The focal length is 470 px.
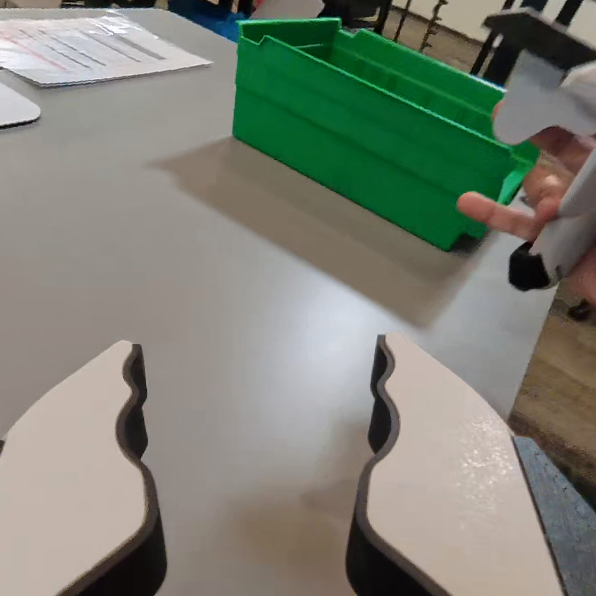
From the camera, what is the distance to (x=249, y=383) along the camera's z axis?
273 mm

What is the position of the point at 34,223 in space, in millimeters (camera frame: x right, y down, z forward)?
(-187, -50, 332)

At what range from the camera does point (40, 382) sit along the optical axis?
230 mm

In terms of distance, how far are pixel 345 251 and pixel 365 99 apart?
0.443 feet

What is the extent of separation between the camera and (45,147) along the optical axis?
0.418 meters

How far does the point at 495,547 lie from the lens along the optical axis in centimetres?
6.6

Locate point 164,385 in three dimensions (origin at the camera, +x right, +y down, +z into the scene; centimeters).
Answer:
(-7.5, 4.9, 25.3)

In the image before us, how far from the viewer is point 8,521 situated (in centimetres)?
6.6

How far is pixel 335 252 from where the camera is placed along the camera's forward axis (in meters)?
0.420

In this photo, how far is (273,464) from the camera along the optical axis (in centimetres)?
23.4

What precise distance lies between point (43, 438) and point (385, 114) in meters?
0.424

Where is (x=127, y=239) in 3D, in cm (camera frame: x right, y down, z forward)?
(-12.6, -4.0, 34.8)

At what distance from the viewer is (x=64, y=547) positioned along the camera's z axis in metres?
0.062

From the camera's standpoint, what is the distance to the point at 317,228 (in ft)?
1.459

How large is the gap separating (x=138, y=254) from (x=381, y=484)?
29.9 cm
